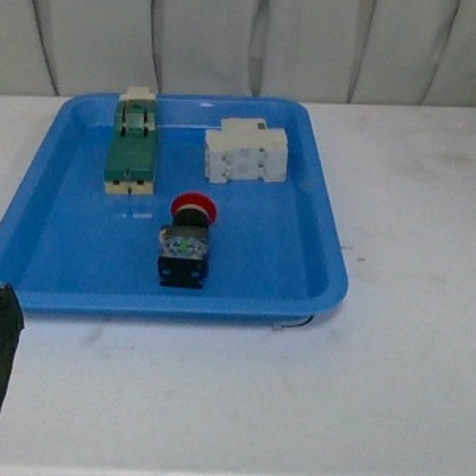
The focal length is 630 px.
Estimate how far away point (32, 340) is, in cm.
42.8
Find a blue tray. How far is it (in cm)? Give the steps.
Position in the image: (76, 247)
Endpoints: (13, 199), (330, 212)
Apparent size = sqrt((330 - 13)^2 + (212 - 199)^2) = 317 px
Physical size: about 25.6 cm
Depth = focal length * physical size / apparent size = 630 * 25.6 / 317 = 50.9 cm
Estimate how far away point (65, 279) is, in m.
0.480
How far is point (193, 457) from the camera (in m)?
0.356
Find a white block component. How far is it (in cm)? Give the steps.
Position in the image: (245, 151)
Endpoints: (206, 151), (287, 151)
Apparent size = 287 - 206 = 81 px
Physical size: about 7.5 cm
Depth = focal length * physical size / apparent size = 630 * 7.5 / 81 = 58.3 cm
